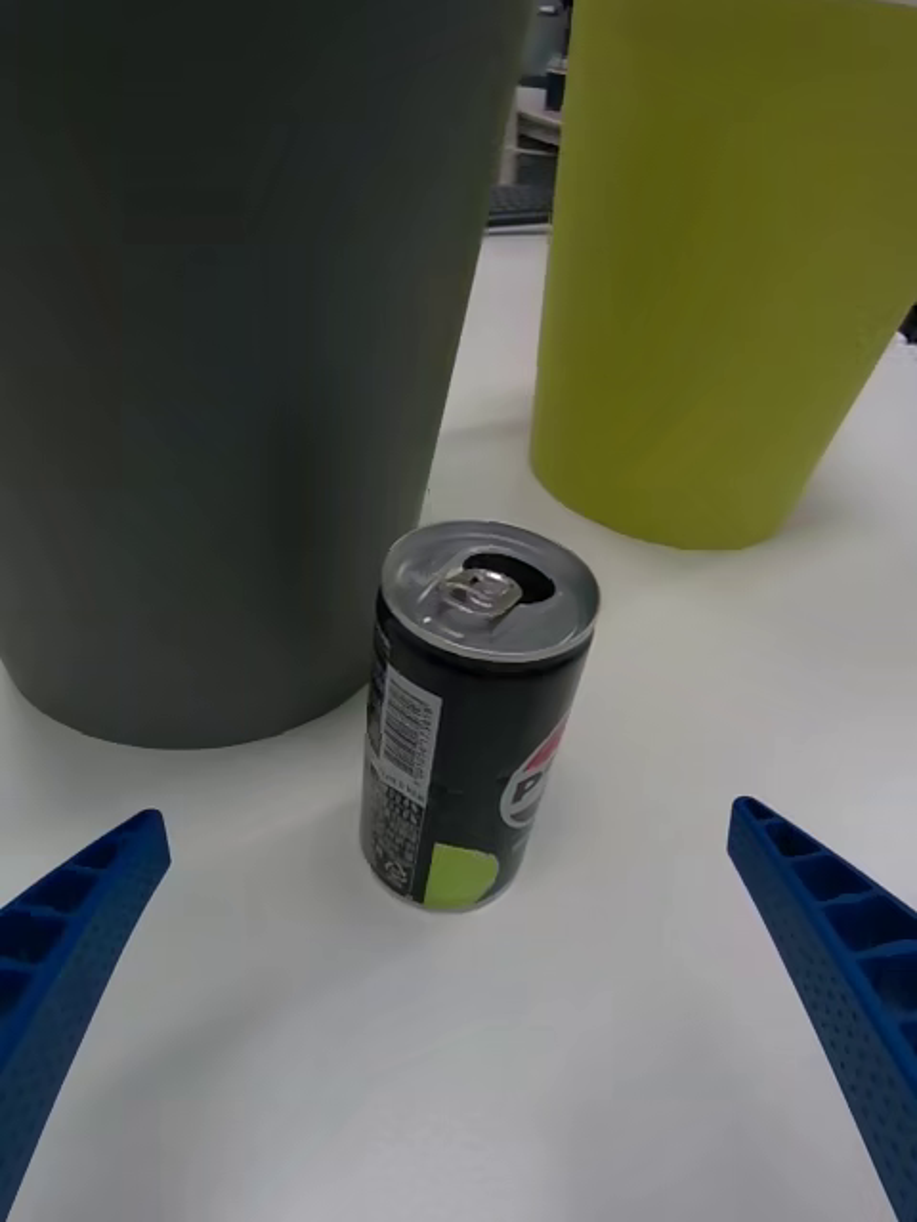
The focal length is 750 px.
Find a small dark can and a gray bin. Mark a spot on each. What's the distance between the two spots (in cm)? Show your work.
Small dark can: at (472, 741), depth ≈ 17.3 cm
Gray bin: at (232, 344), depth ≈ 16.2 cm
Difference in the image plane ≈ 10.2 cm
Depth difference = 17.3 - 16.2 = 1.1 cm
Straight-line distance = √(difference in the image plane² + depth difference²) = √(10.2² + 1.1²) = 10.3 cm
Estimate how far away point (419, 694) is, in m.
0.169
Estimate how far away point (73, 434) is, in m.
0.169
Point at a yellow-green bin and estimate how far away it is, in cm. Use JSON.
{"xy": [721, 256], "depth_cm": 29.8}
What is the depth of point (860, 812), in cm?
26.7
